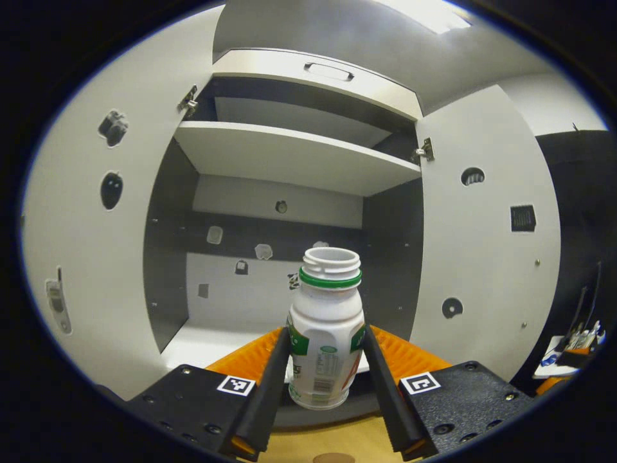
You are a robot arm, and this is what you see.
Q1. camera to the white bottle @ x=326, y=321 distance pls
[mm] A rough figure will do. Number only.
A1. 104

Q2. camera to the spot at x=449, y=246 distance pls
[mm] A rough figure will do. Number only.
A2. 291

Q3. camera to the spot at x=290, y=196 distance pls
[mm] A rough figure will do. Number only.
A3. 557

Q4. camera to the spot at x=488, y=148 distance pls
[mm] A rough figure will do. Number only.
A4. 206

